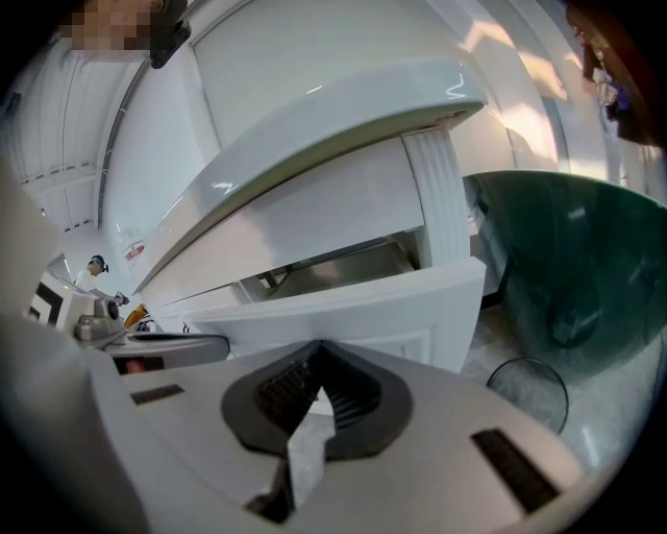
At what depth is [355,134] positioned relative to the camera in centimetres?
9.8

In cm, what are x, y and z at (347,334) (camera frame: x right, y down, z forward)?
(1.3, 4.7, 10.5)

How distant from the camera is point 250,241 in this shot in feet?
0.62

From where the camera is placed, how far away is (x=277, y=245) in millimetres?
184

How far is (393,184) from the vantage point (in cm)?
13.3

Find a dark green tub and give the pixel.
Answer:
(564, 261)

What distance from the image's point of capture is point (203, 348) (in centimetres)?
9.9

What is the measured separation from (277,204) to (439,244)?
0.18 meters

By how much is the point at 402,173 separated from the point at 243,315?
0.19 meters

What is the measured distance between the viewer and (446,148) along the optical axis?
106mm

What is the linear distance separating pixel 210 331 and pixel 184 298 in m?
0.27

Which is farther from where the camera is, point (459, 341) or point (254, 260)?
point (254, 260)

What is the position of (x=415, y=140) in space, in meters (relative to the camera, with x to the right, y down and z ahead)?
(0.079, -0.115, 0.110)

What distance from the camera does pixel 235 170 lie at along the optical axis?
0.12 m

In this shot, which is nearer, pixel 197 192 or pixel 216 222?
pixel 197 192

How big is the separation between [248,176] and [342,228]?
0.10 metres

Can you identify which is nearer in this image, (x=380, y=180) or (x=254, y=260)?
(x=380, y=180)

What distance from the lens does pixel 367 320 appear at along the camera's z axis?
99 millimetres
